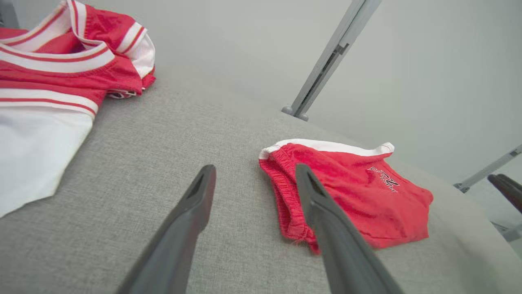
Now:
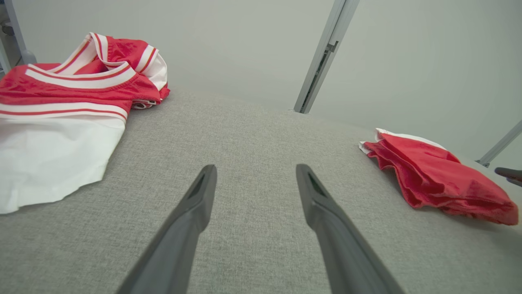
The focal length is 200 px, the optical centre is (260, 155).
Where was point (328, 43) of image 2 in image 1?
[339, 43]
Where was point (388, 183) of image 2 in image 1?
hidden
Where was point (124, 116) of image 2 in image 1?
[94, 110]
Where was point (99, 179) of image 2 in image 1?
[51, 194]
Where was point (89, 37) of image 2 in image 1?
[65, 4]
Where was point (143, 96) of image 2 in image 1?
[120, 86]
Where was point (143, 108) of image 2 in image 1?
[121, 97]
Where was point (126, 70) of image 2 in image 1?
[103, 53]
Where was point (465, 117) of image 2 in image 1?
[457, 141]
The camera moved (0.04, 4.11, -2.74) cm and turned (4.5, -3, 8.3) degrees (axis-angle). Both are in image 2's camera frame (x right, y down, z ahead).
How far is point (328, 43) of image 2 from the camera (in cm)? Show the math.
Match in image 1: (339, 43)
Lens distortion: small
Without the rotation = (339, 43) rotated by (-4.5, 3, -8.3) degrees = (332, 50)
Parallax in y = 50 - 43 = 7 px, too small to triangulate
Estimated depth ≈ 66.7 cm
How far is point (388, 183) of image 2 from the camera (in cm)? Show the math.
Match in image 1: hidden, so can't triangulate
Estimated depth ≈ 28.6 cm
